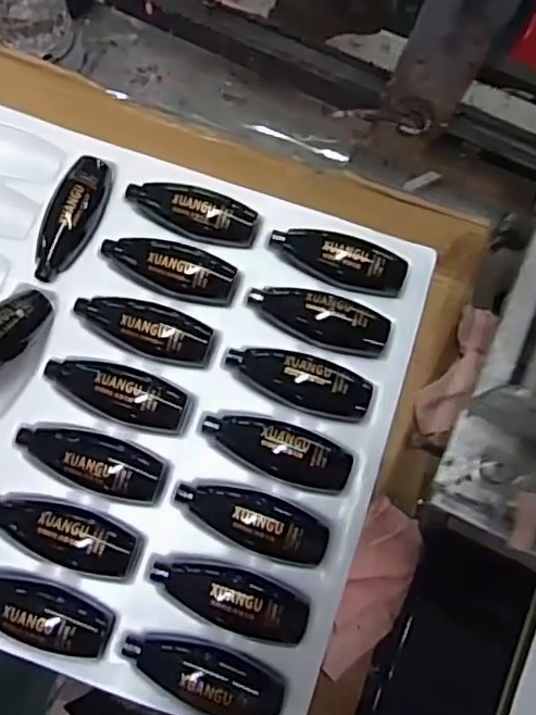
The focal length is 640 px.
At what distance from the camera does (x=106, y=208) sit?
0.484 metres

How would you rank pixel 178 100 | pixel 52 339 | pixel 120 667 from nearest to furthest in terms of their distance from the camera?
pixel 120 667, pixel 52 339, pixel 178 100

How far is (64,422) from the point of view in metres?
0.439

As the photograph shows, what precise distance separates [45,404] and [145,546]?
119 mm

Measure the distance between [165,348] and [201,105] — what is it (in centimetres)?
24.2

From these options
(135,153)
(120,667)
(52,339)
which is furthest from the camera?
(135,153)

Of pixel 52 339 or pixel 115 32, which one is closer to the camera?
pixel 52 339

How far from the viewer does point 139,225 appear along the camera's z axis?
484mm

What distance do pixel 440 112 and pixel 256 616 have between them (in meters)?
0.369

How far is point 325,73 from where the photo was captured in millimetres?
519

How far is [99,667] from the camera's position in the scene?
1.321ft

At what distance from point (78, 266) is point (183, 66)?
0.742 ft

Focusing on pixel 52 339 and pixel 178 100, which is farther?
pixel 178 100

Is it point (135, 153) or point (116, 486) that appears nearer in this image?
point (116, 486)

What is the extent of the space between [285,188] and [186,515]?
0.278 metres

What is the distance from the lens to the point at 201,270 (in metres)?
0.460

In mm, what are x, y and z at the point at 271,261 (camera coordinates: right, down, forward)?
(1, -73, 488)

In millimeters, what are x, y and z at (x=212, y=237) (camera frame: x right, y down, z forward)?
(-43, -92, 488)

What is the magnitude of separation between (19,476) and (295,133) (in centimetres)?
36.0

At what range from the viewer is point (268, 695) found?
1.303 ft

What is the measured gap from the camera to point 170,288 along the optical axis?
1.554 ft

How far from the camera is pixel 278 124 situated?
559 millimetres

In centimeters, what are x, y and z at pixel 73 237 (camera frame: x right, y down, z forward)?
(-14.8, -9.1, 47.5)
